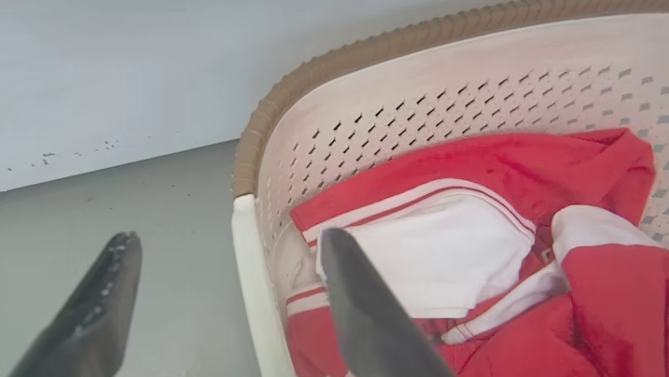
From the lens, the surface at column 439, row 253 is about 31.0 centimetres away.
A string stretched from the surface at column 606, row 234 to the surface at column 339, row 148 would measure 16.9 centimetres.
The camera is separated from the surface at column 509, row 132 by 34.2 centimetres.
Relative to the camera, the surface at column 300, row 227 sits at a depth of 33.5 centimetres.
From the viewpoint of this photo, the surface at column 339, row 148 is 29.8 centimetres away.
